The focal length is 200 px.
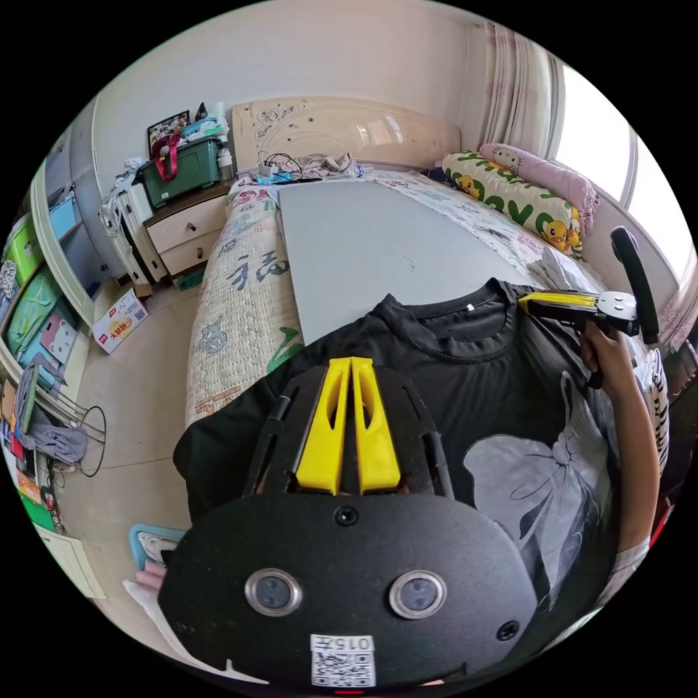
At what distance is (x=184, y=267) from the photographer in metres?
1.054

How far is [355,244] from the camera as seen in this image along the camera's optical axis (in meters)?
0.384

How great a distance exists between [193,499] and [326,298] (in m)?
0.296

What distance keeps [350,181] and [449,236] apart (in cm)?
81.2

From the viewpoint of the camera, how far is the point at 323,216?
490 millimetres

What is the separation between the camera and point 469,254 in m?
0.399

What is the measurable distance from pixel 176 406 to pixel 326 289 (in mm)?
941

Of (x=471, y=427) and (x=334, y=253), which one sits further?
(x=334, y=253)

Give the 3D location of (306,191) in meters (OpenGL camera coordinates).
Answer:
(-0.196, 0.714, -0.704)

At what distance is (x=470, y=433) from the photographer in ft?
0.579

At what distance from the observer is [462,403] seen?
19.4 centimetres

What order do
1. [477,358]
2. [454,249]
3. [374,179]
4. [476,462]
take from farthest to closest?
1. [374,179]
2. [454,249]
3. [477,358]
4. [476,462]

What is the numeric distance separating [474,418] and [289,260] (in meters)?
0.372

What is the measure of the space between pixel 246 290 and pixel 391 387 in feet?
1.085

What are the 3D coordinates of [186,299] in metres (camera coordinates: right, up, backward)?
(-1.130, 0.389, -1.092)

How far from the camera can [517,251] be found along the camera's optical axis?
1.550ft

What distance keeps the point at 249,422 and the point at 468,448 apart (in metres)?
0.219

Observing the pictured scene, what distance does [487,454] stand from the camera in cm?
16.0

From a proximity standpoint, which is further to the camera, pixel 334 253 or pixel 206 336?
pixel 334 253

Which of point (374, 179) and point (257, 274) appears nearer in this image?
point (257, 274)

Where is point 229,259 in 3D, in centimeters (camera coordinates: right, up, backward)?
(-28.1, 22.1, -39.0)

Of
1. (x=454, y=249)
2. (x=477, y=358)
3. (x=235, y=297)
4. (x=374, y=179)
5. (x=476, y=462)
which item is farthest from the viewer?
(x=374, y=179)

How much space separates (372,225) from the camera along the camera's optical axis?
45.6cm
